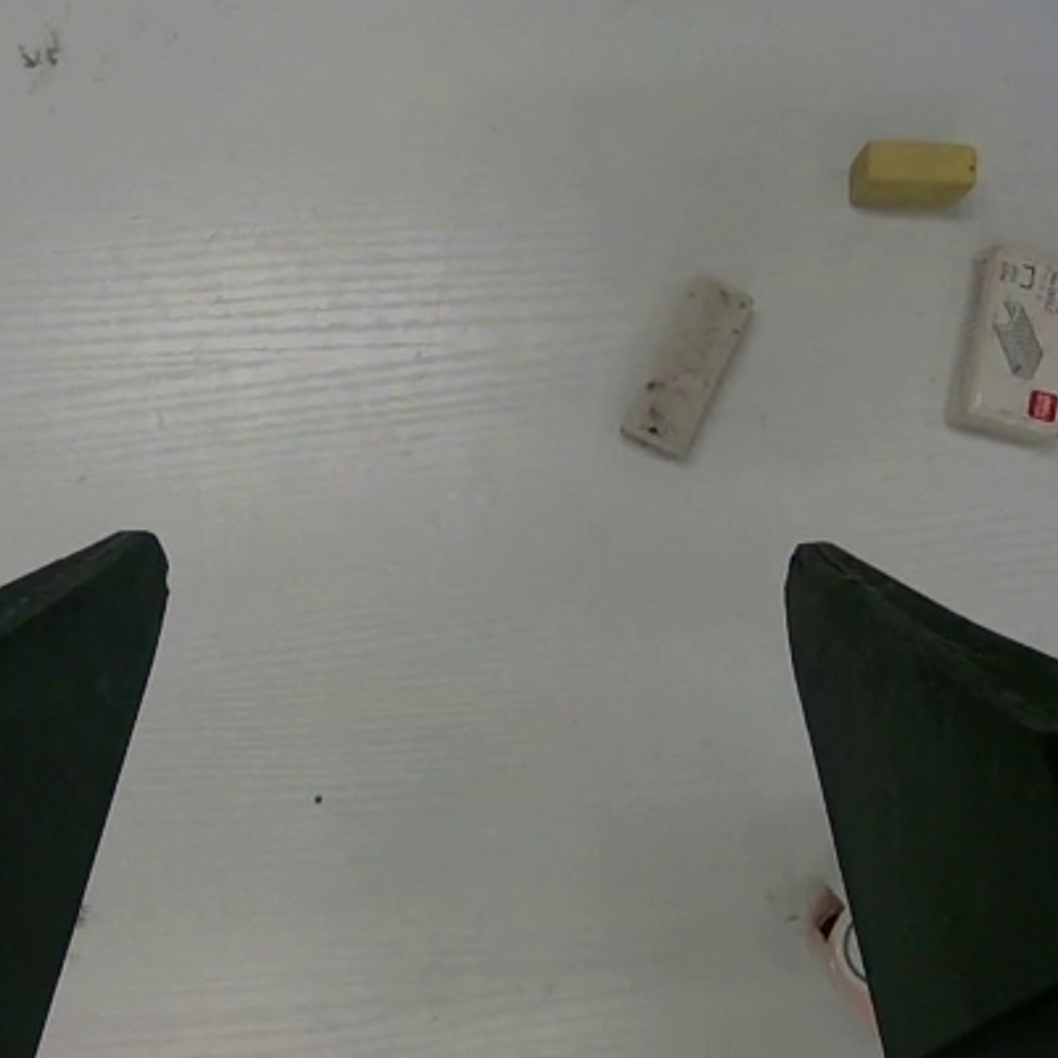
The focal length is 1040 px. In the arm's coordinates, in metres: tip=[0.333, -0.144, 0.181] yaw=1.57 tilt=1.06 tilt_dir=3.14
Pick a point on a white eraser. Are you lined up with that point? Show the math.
White eraser: at (1011, 391)
Going straight down, the gripper lands at: (489, 591)
Error right in the picture ≈ 0.152 m
Error up in the picture ≈ 0.057 m
Picture right, in the arm's axes = (cos(yaw), sin(yaw)) = (cos(1.57), sin(1.57)) = (0.001, 1.000)
Picture up, in the arm's axes = (-sin(yaw), cos(yaw)) = (-1.000, 0.001)
Move = error right · picture right + error up · picture up = 0.152 · (0.001, 1.000) + 0.057 · (-1.000, 0.001) = (-0.057, 0.152) m
Target = tip + move = (0.333, -0.144) + (-0.057, 0.152) = (0.276, 0.008) m
Length of the move = √((-0.057)² + 0.152²) = 0.162 m
Lined up (within 0.02 m)? 0.162 ≥ 0.02, so no
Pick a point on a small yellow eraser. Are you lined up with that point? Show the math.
Small yellow eraser: at (895, 172)
Going straight down, the gripper lands at: (489, 591)
Error right in the picture ≈ 0.120 m
Error up in the picture ≈ 0.122 m
Picture right, in the arm's axes = (cos(yaw), sin(yaw)) = (cos(1.57), sin(1.57)) = (0.001, 1.000)
Picture up, in the arm's axes = (-sin(yaw), cos(yaw)) = (-1.000, 0.001)
Move = error right · picture right + error up · picture up = 0.120 · (0.001, 1.000) + 0.122 · (-1.000, 0.001) = (-0.122, 0.120) m
Target = tip + move = (0.333, -0.144) + (-0.122, 0.120) = (0.211, -0.024) m
Length of the move = √((-0.122)² + 0.120²) = 0.171 m
Lined up (within 0.02 m)? 0.171 ≥ 0.02, so no
